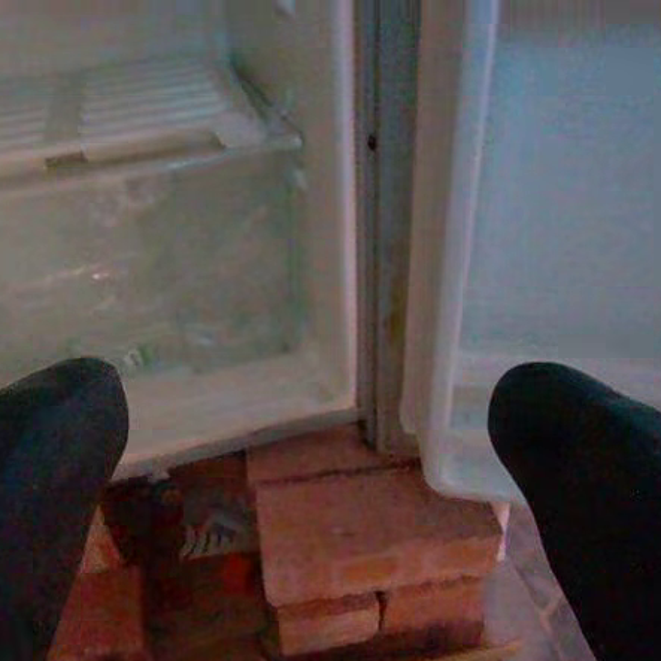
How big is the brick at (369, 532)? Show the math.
True size ≈ 19.8 cm
Opposite edges: (262, 546), (493, 516)
Size in pixels = √((493 − 262)² + (546 − 516)²) = 233 px
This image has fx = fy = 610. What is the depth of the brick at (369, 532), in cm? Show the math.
Distance = focal length × true size ÷ size in pixels = 610 × 19.8 ÷ 233 = 51.8 cm
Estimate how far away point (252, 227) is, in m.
0.542
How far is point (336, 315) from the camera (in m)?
0.520
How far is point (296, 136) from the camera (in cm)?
48.0
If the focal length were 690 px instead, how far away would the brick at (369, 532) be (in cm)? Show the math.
Distance = focal length × true size ÷ size in pixels = 690 × 19.8 ÷ 233 = 58.6 cm
